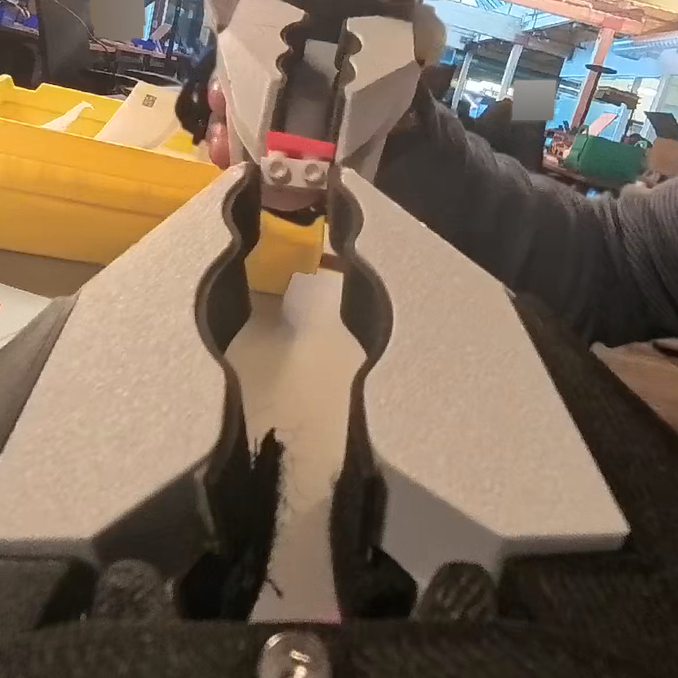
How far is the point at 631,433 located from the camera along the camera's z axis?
0.080m

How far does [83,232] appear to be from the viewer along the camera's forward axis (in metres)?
0.470

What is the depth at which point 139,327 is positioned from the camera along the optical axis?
0.089 metres

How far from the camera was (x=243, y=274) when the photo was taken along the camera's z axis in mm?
102

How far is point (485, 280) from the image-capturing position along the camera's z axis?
10.0 centimetres

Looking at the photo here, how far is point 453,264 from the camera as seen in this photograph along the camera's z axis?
0.103 metres
